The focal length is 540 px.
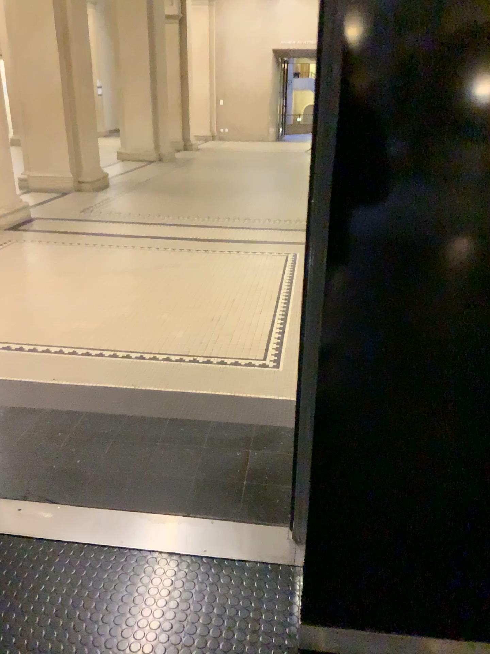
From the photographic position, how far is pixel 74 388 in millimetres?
2744

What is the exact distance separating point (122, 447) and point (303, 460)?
1.00 metres

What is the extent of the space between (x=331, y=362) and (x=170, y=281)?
11.0 feet

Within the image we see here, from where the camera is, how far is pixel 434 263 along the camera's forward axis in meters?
1.05

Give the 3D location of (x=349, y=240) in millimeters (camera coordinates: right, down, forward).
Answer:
(209, -157, 1074)

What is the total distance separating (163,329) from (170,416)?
103cm

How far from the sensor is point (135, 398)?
2668 millimetres

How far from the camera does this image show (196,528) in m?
1.86

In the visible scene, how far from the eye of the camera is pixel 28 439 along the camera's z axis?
7.68ft

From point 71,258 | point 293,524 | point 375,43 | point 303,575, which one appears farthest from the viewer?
point 71,258

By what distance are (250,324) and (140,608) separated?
84.6 inches

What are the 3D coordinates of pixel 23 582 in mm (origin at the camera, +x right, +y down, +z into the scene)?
(-679, 806, 1668)

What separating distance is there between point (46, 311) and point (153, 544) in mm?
2352

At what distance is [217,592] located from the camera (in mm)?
1644

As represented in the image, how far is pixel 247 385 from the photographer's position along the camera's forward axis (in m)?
2.81

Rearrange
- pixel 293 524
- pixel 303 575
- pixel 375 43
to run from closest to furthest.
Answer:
pixel 375 43, pixel 303 575, pixel 293 524

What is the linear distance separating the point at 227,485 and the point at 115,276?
9.20 feet

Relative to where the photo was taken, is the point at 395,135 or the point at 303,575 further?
the point at 303,575

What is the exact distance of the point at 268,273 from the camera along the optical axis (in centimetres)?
457

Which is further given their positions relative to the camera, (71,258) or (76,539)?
(71,258)

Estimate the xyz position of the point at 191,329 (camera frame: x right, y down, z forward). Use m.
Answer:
(-0.34, 0.06, 3.48)

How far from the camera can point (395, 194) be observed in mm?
1010
